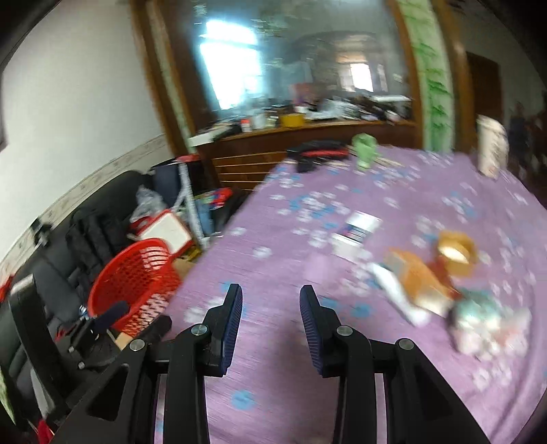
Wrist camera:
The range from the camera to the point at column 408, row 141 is 68.2 cm.
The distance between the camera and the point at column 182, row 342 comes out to 6.8 cm.
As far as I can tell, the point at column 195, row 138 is 109.7 cm from the camera.
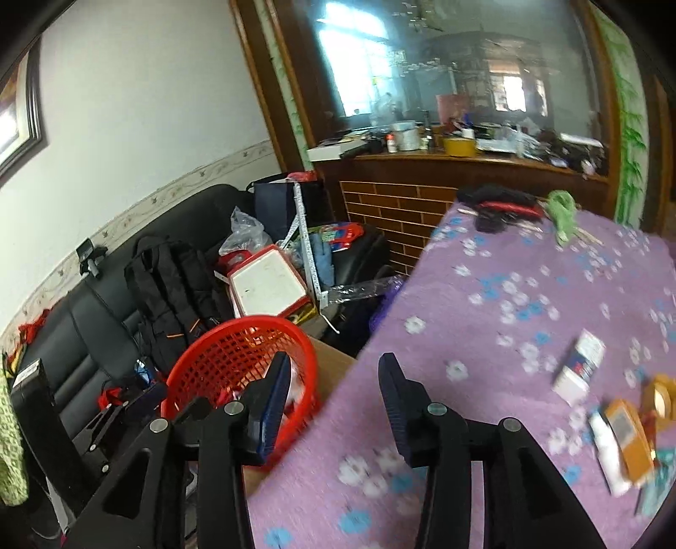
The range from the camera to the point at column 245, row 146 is 129.0 cm.
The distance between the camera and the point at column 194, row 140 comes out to 105.6 cm.
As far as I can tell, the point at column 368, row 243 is 100.1 cm from the camera.
